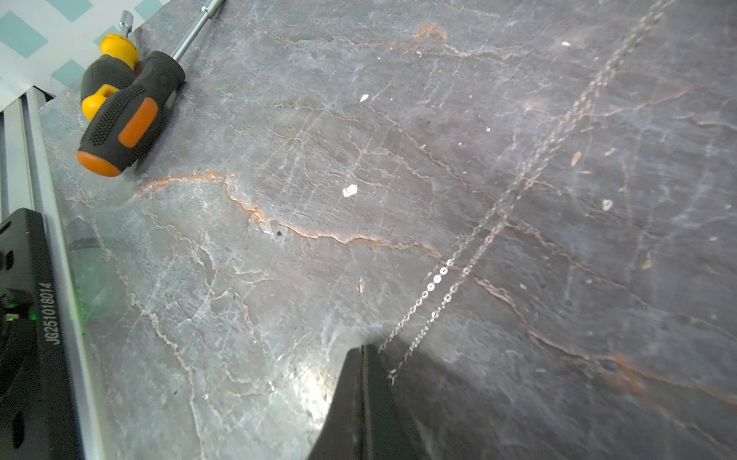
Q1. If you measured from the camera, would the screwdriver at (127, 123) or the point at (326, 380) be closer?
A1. the point at (326, 380)

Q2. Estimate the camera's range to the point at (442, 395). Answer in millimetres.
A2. 93 mm

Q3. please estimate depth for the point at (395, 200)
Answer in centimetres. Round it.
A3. 13 cm

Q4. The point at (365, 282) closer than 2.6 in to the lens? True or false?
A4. false

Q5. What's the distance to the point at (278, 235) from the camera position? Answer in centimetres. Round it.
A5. 14 cm

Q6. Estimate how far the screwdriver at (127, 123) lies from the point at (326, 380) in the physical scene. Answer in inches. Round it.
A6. 8 in

